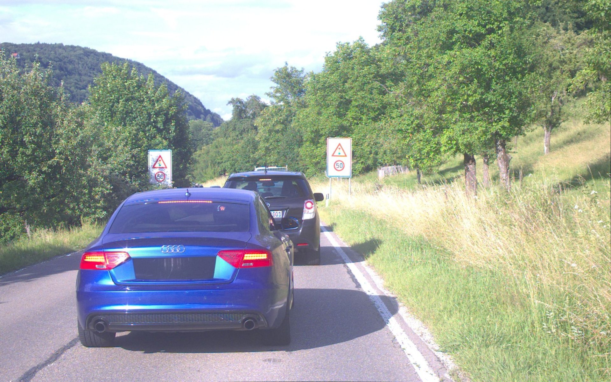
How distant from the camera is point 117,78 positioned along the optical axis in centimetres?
6498

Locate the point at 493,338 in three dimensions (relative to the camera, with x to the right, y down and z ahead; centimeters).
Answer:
(160, 126, 918)

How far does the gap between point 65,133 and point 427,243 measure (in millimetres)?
17641

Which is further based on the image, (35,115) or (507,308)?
(35,115)

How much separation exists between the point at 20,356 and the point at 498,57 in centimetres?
2013

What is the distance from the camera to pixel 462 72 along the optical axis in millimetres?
27751

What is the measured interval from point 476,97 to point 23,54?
14.1 meters

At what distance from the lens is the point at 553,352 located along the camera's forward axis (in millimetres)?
8512

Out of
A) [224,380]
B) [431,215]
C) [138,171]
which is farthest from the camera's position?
[138,171]

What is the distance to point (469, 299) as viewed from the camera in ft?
38.3

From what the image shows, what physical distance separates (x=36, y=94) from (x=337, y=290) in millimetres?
21451

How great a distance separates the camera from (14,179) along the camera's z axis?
33757 millimetres

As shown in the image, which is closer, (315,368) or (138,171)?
(315,368)

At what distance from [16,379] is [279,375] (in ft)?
6.47

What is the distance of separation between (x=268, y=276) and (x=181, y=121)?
2240 inches

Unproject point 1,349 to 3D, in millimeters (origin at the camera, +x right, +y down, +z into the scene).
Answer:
(-2685, 1431, 9696)

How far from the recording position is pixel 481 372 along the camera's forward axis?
326 inches

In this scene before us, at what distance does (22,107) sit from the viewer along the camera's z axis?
3322cm

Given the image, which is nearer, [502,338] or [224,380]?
[224,380]

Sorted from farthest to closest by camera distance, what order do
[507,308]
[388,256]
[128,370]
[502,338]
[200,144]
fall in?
1. [200,144]
2. [388,256]
3. [507,308]
4. [502,338]
5. [128,370]

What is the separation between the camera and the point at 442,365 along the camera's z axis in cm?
890

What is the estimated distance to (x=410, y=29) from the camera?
34755 millimetres

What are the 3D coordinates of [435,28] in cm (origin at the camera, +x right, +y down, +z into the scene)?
(393, -468, 3239)
